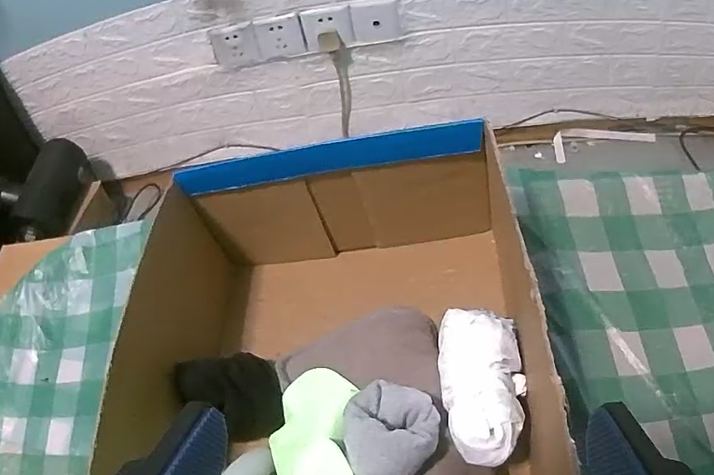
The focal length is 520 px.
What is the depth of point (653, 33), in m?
0.793
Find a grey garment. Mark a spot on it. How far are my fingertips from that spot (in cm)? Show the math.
Where the fingertips would meet: at (402, 400), depth ≈ 13.1 cm
Grey garment: at (390, 425), depth ≈ 25.2 cm
Forward = object depth − fingertip depth = 25.2 − 13.1 = 12.1 cm
Right of the fingertips ≈ -0.6 cm
Down from the fingertips ≈ 4.6 cm
Straight-line distance = √(forward² + right² + down²) = √(12.1² + (-0.6)² + 4.6²) = 13.0 cm
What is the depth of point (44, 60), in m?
0.781
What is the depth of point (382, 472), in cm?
23.5
